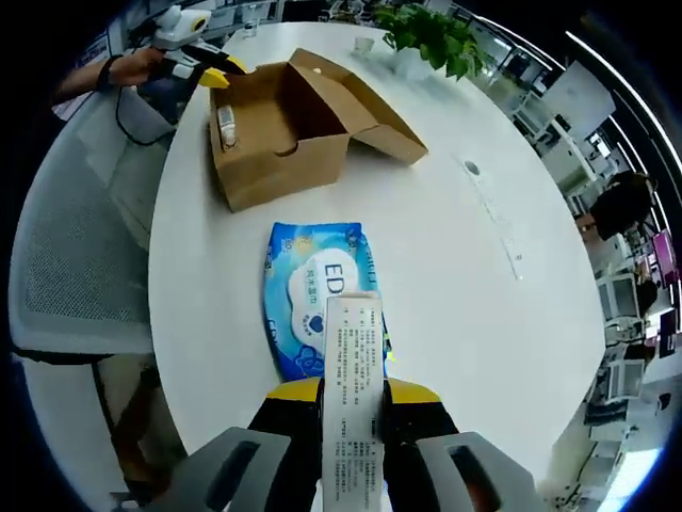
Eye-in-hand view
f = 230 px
**Question:** Compute the depth of pixel column 227, row 357 in camera coordinates. [cm]
**Answer:** 20.9 cm

**Question:** Compute the depth of pixel column 420, row 94 in camera coordinates. [cm]
**Answer:** 48.6 cm

**Question:** Compute the depth of pixel column 326, row 431 in camera coordinates. [cm]
**Answer:** 8.2 cm

**Question:** Compute the depth of pixel column 311, row 116 in camera coordinates. [cm]
**Answer:** 28.9 cm

**Question:** Compute the depth of pixel column 212, row 179 in camera coordinates. [cm]
**Answer:** 26.8 cm

